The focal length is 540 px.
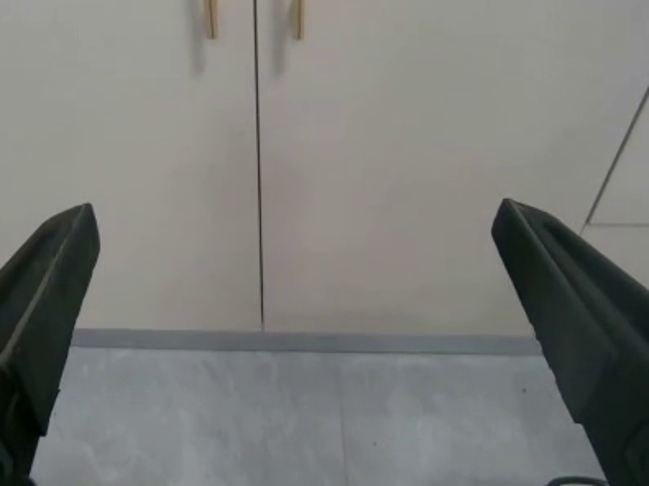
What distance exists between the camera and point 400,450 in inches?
31.50

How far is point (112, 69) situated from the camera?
0.534 meters

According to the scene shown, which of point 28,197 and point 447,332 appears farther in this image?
point 447,332

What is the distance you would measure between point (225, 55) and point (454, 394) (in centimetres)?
62.3

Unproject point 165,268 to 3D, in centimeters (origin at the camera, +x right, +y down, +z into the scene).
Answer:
(-21.7, 3.4, 71.9)

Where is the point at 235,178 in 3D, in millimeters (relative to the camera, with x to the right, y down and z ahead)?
(-104, -78, 632)

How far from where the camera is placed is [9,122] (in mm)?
562

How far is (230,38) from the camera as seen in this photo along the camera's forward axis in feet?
1.719

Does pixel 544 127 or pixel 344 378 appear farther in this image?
pixel 344 378

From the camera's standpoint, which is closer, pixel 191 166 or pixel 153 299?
pixel 191 166

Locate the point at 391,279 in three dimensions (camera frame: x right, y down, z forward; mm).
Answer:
(93, 50, 757)

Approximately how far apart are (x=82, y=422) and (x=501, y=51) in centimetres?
75.3

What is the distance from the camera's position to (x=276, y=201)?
657 mm

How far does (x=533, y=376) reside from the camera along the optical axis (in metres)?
0.902

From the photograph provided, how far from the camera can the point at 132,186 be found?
2.061ft

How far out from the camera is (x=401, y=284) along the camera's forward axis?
2.503 ft

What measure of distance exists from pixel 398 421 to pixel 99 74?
0.639 meters

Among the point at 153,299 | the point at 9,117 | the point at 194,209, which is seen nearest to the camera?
the point at 9,117

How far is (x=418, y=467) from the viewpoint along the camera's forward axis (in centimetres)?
78.5

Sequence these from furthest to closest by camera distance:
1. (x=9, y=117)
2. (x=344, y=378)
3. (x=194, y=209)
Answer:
(x=344, y=378) → (x=194, y=209) → (x=9, y=117)

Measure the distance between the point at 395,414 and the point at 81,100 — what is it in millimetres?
627

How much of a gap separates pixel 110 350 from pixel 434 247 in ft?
1.834

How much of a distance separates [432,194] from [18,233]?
0.531 metres
